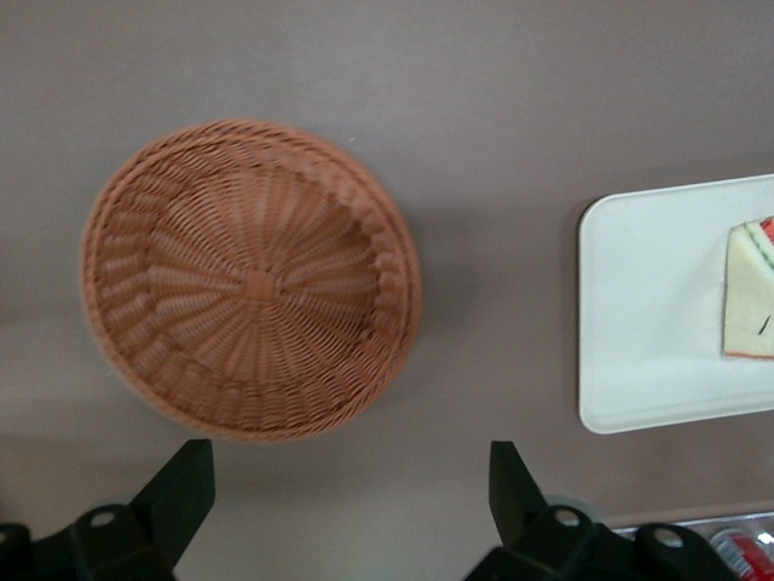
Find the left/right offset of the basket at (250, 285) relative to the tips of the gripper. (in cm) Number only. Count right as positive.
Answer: -12.0
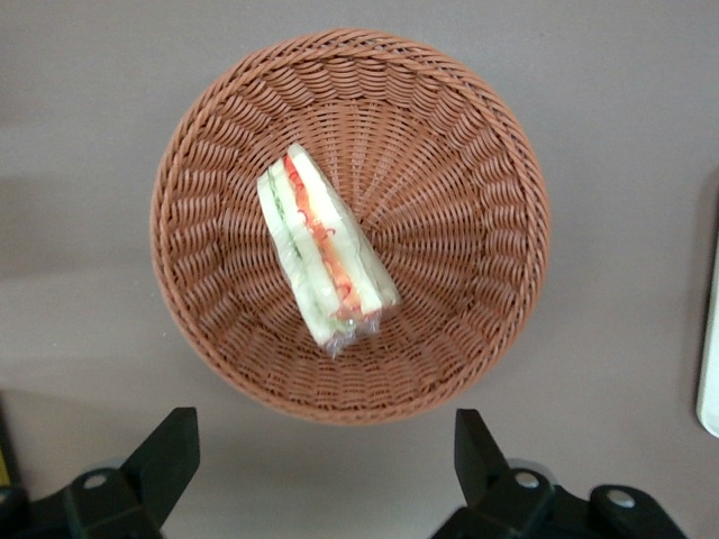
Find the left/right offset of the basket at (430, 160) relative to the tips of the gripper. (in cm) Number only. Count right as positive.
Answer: 6.7
